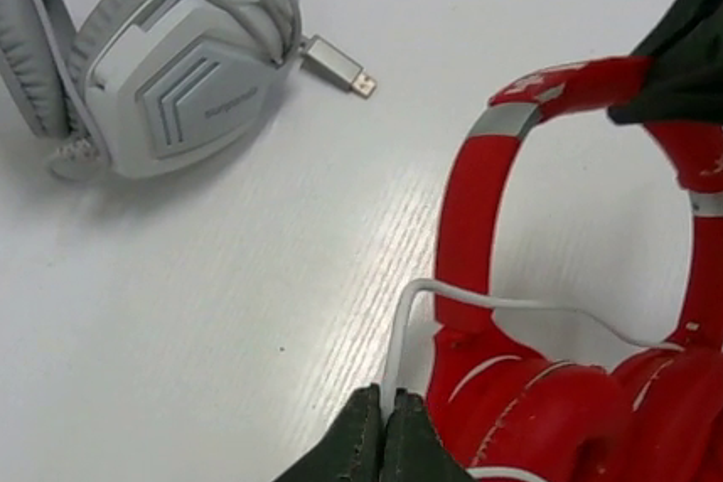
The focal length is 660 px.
Suppose the headphones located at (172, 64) and the red earcup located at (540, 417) traded spots. Would the headphones then be nearer the camera than the red earcup?
Yes
Sorting items by how far they are from the camera, farthest first, does the headphones come after the red earcup?
No
If every pixel's x were replaced by width minus x, which side would the red earcup land on, left or right?
Left
After rotating the frame by 180°, which direction from the headphones, left or right, would you look to find the red earcup?
Left
When the red headband and the headphones are slid together sideways, which edge of the red headband makes contact, right or left?
Left
Which way should the red headband be pushed to move it toward the middle of the photo, right or left?
Left
